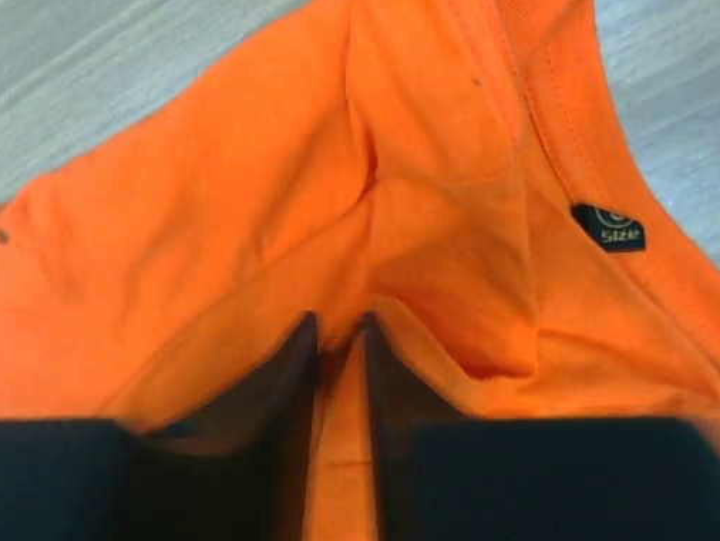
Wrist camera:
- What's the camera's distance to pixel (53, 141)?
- 19.3 centimeters
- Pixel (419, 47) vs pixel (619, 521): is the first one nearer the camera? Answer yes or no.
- no
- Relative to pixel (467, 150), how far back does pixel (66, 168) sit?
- 5.7 centimeters
